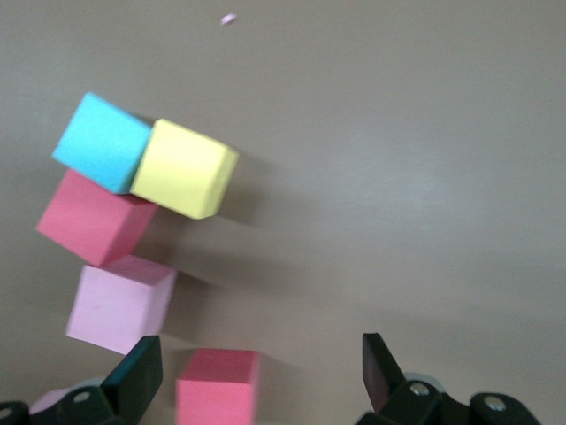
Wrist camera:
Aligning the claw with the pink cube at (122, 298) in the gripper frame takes 12.1 cm left and 2.2 cm down.
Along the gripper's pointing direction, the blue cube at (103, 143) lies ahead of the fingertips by 11.5 cm.
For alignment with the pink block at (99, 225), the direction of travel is left.
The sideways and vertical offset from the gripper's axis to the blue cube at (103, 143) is 13.0 cm left and 10.2 cm up.
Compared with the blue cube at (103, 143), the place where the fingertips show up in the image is lower.
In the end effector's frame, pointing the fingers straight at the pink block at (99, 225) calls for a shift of 13.7 cm left and 3.8 cm up.
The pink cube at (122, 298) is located 16.6 cm from the end effector's fingertips.
